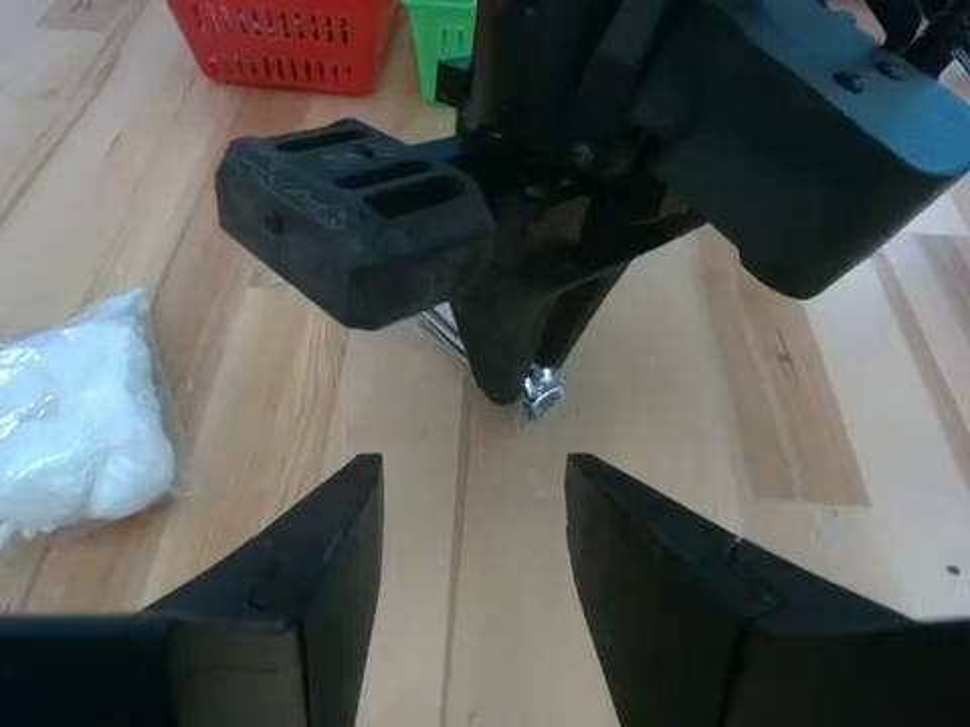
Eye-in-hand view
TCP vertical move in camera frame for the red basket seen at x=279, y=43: up
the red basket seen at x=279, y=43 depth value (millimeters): 316
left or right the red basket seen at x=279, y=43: left
